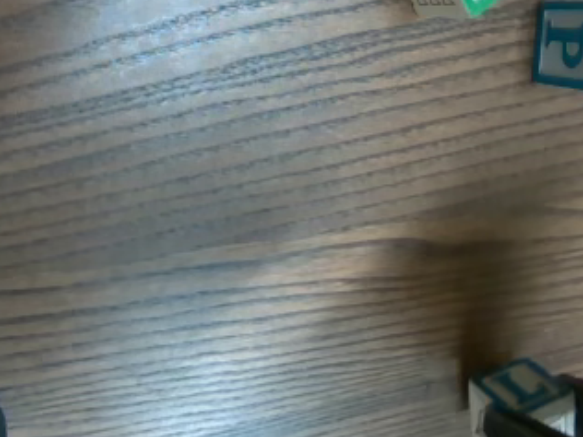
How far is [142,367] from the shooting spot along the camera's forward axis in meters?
0.21

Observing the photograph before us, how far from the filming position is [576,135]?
238 mm

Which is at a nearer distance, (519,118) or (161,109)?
(161,109)

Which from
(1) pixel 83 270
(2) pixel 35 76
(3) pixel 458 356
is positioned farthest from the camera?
(3) pixel 458 356

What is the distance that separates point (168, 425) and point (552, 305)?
0.17m

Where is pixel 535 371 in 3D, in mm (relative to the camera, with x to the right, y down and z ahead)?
(103, 64, 248)

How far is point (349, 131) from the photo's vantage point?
8.07 inches

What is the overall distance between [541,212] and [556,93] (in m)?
0.05

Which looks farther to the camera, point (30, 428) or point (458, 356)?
point (458, 356)

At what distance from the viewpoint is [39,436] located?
0.657ft

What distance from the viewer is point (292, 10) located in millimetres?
186

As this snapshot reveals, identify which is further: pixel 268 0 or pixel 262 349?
pixel 262 349

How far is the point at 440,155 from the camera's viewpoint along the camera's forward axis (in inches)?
8.65

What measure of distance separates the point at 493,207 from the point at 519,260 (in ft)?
0.10

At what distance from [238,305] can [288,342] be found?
2.6 centimetres

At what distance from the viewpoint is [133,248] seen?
19.3 centimetres

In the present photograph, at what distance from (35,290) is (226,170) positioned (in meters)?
0.07

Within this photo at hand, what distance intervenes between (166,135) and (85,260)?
0.05 m

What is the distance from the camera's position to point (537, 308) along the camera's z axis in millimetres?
260

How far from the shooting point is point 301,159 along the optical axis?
20.2 cm

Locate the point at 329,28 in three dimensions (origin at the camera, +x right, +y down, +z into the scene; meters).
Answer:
(0.012, -0.061, 0.192)

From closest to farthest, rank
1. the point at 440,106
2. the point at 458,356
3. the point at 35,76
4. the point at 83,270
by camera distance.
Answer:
1. the point at 35,76
2. the point at 83,270
3. the point at 440,106
4. the point at 458,356

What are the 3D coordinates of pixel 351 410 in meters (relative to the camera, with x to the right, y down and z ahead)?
(0.024, 0.078, 0.243)
